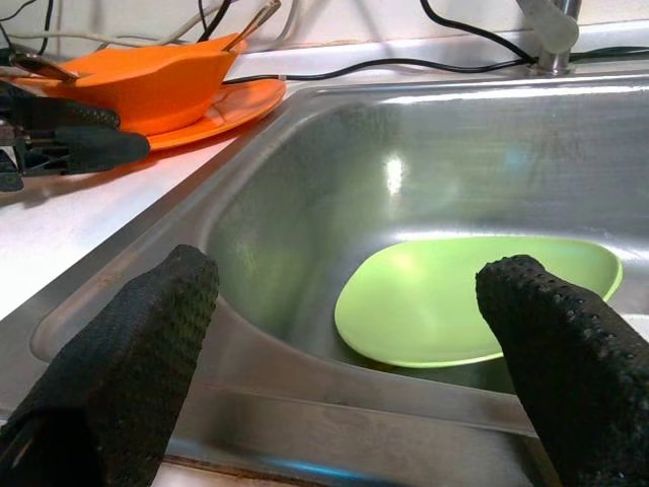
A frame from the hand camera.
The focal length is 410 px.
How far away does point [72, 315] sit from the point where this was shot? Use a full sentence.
Along the camera's viewing axis, point [72, 315] is 5.7in out.
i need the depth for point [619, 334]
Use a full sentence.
The distance between the lens and point [619, 334] is 2.5in.
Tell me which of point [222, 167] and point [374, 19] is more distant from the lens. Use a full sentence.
When point [222, 167] and point [374, 19] are compared by camera distance, the farther is point [374, 19].
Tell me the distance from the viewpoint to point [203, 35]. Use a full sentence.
The camera is separated from point [203, 35] by 18.0in.
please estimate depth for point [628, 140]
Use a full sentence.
Measured from the camera, point [628, 140] is 14.6in away.
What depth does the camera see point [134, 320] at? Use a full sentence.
In camera coordinates, point [134, 320] has a depth of 2.6in.
